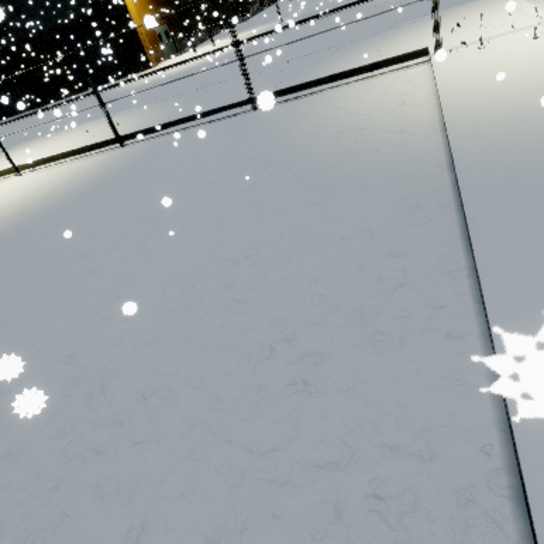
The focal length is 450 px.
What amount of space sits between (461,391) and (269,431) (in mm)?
1569

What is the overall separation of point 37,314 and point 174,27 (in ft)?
145

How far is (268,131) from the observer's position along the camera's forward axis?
38.4 ft

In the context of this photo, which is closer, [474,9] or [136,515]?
[136,515]

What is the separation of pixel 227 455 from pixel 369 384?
1348mm

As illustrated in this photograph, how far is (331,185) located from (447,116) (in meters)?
2.54

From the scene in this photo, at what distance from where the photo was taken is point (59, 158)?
712 inches

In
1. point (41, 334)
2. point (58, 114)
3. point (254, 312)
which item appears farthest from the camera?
point (41, 334)

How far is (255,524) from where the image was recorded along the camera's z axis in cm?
303

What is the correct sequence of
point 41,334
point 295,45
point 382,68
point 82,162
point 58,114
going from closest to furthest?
point 58,114
point 41,334
point 382,68
point 82,162
point 295,45

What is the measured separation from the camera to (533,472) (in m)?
2.68

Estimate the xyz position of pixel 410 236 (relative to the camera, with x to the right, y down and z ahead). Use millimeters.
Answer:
(1691, -415, 5641)

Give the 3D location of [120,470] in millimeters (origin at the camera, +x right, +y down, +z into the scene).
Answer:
(-1334, 1746, 3780)

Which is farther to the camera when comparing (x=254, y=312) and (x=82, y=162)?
(x=82, y=162)

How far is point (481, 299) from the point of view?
4314 millimetres

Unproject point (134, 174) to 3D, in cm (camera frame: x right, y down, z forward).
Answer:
(-371, -258, 1230)

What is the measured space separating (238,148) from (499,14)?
9045mm

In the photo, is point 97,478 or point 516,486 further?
point 97,478

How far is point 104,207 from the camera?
10.5 m

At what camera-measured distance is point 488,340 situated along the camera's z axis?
387cm

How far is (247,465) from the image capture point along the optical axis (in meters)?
3.46

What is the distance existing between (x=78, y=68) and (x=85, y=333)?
4197 centimetres

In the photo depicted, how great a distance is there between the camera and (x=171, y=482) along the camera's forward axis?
3527 mm
